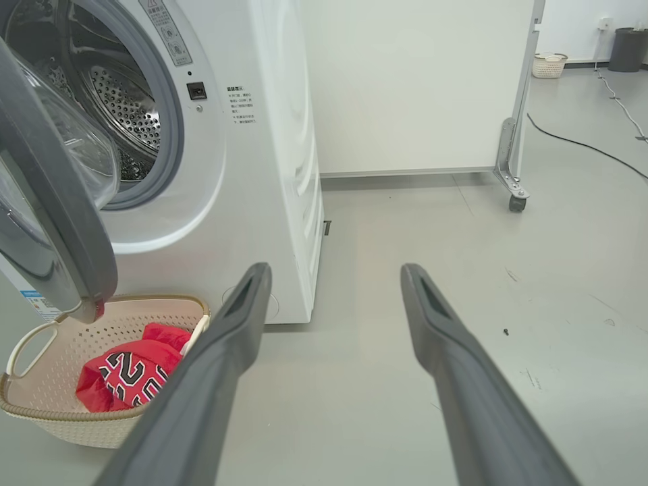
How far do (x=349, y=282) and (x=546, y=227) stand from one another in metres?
0.548

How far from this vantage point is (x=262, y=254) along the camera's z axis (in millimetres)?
529

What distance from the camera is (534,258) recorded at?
766 mm

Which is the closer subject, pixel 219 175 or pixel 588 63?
pixel 219 175

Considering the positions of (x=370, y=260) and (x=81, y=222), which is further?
(x=370, y=260)

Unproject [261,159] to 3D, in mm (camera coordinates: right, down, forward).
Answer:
(-83, -110, 433)

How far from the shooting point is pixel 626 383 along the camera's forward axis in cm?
50.7

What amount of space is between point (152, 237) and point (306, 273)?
265mm

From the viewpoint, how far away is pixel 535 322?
0.623 meters

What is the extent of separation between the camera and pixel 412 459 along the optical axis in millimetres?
454

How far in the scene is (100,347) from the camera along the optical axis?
59.7cm

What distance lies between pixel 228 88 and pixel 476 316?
583mm

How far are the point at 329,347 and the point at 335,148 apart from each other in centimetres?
64.7

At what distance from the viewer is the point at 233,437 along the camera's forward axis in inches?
19.50

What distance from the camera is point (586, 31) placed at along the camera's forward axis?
2281 millimetres

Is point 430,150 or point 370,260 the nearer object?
point 370,260

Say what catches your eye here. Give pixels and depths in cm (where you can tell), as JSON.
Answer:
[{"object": "steel drum", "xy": [119, 102], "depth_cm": 74.6}, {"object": "grey seal", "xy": [173, 135], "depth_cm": 43.6}, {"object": "basket", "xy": [59, 412]}, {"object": "white handle", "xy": [198, 330]}, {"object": "clothes", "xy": [127, 375], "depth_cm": 48.8}, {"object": "washing machine", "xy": [268, 168], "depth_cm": 44.1}]

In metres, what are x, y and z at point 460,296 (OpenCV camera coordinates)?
(0.283, 0.111, 0.694)
